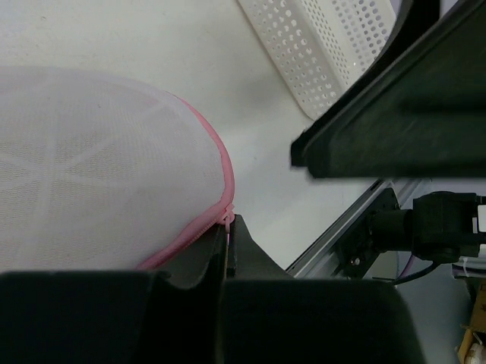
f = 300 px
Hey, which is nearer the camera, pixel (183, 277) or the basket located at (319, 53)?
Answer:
Pixel (183, 277).
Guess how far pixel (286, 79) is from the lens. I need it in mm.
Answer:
Roughly 394 mm.
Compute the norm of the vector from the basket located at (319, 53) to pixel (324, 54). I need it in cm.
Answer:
Roughly 0.6 cm.
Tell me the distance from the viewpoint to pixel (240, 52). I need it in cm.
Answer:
Roughly 36.5 cm.
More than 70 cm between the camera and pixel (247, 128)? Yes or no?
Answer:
No.
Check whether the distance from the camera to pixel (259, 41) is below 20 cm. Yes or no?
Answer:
No.
